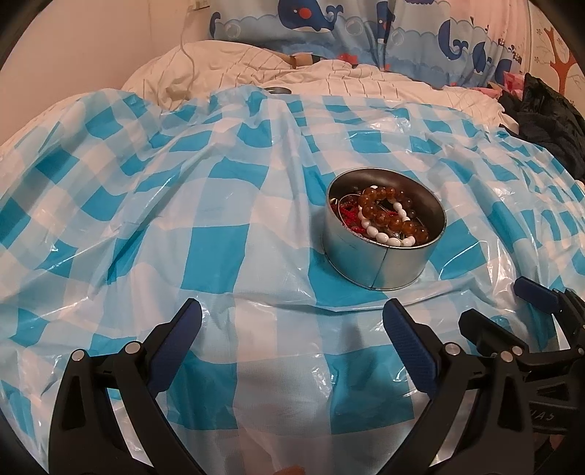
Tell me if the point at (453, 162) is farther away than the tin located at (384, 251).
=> Yes
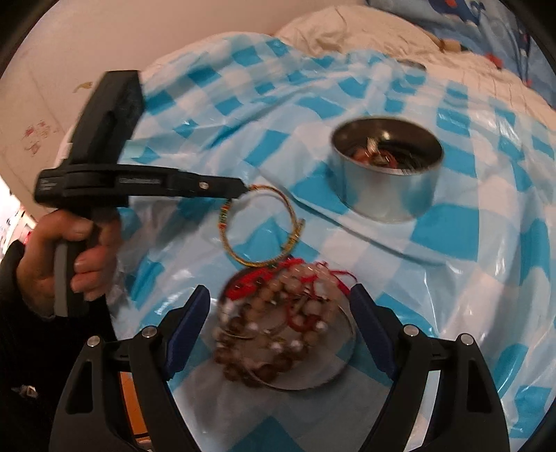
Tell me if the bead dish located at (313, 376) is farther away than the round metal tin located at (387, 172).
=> No
